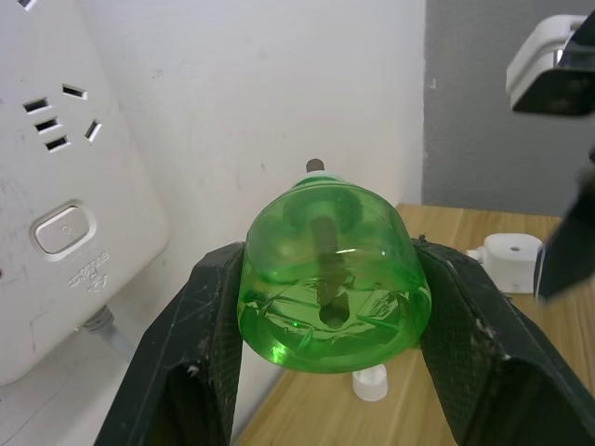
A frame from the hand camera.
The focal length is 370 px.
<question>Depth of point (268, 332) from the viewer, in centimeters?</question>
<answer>7.7 cm</answer>
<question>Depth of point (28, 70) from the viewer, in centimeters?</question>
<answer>10.7 cm</answer>
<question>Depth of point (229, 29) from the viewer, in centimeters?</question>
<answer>23.0 cm</answer>
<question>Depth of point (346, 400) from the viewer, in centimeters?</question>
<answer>29.7 cm</answer>
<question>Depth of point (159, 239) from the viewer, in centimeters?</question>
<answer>15.5 cm</answer>
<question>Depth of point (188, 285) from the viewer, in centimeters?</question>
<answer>7.5 cm</answer>
